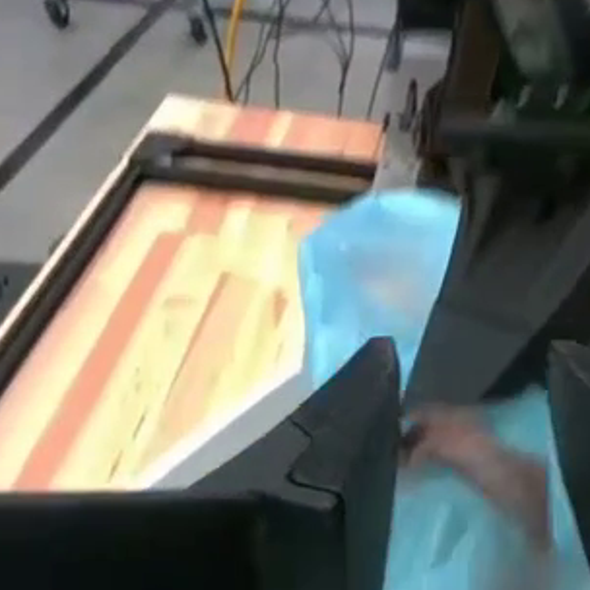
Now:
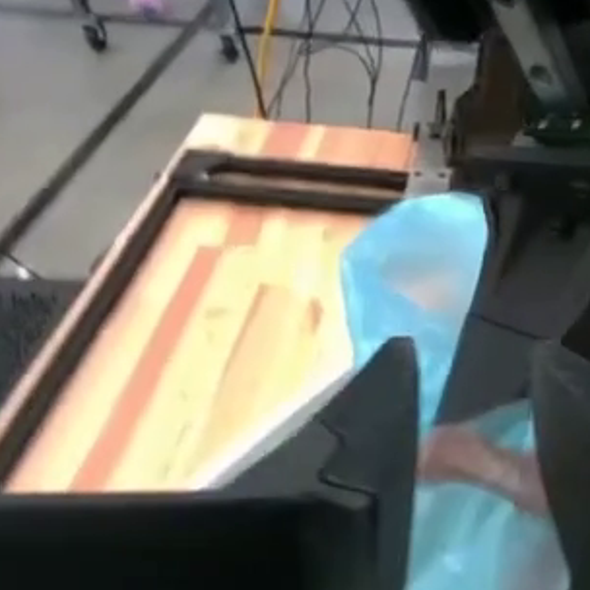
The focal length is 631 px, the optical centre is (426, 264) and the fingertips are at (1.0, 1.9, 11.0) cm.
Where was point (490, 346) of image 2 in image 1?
[459, 337]
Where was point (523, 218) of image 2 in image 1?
[499, 198]
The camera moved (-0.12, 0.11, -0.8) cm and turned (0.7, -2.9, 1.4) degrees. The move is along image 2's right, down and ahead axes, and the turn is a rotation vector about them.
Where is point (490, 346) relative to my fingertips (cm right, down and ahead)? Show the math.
Same point in image 1: (459, 337)
Lens distortion: small
With the camera's turn undone = (459, 337) rotated by (-0.7, 2.9, -1.4) degrees = (493, 344)
Disparity in x = 493 - 490 = 3 px, too small to triangulate
Estimated depth ≈ 15.0 cm
Right of the camera = (x - centre x) * depth / focal length = (490 - 426) * 15.0 / 631 = 1.5 cm
Down from the camera = (y - centre y) * depth / focal length = (346 - 264) * 15.0 / 631 = 1.9 cm
Offset = (right, down, depth) - fingertips = (1.5, 1.9, 15.0) - (1.0, 1.9, 11.0) = (0.5, 0.0, 4.0) cm
Between the fingers? no
